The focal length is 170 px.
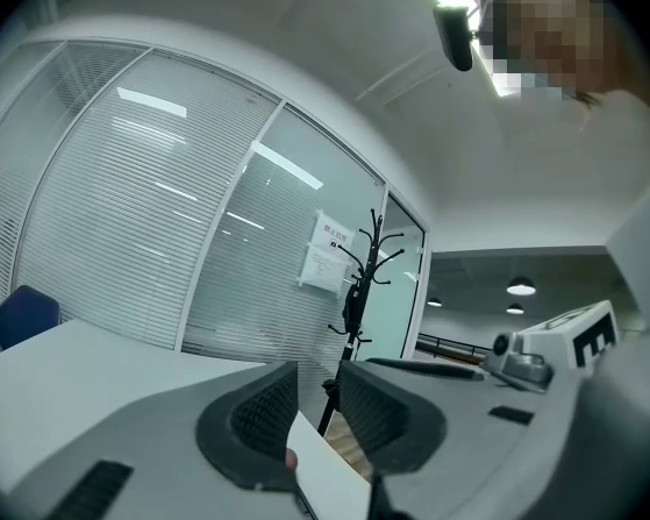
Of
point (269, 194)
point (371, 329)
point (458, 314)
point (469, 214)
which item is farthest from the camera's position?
point (458, 314)

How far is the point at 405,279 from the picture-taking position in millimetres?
1761

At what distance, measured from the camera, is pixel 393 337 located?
1.612 metres

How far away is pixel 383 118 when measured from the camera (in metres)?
1.642

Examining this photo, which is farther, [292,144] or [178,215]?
[292,144]

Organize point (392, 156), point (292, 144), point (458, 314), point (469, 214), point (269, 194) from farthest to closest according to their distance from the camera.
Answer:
1. point (458, 314)
2. point (469, 214)
3. point (392, 156)
4. point (292, 144)
5. point (269, 194)

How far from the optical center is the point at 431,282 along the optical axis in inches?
213.48

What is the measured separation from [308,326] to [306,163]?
1.043 metres

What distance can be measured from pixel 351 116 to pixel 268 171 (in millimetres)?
1081

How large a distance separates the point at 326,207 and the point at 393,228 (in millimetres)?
864

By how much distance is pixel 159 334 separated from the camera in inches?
22.14

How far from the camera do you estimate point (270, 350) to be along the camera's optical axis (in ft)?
2.857

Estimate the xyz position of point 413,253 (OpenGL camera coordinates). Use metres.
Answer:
(1.007, 0.087, -1.892)

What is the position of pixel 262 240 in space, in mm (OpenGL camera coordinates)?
(-332, 108, -891)

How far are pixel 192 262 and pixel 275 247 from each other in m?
0.424

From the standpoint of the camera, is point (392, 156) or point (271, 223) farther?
point (392, 156)

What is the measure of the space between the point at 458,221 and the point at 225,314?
8.421 ft

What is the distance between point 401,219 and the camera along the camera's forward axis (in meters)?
1.780

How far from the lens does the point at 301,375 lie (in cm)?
96.7

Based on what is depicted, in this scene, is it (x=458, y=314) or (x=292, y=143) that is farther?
(x=458, y=314)

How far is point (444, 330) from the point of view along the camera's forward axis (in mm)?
4649

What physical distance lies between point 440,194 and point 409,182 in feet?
2.885

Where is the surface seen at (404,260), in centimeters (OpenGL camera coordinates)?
(83.3, 0.6, -176.8)
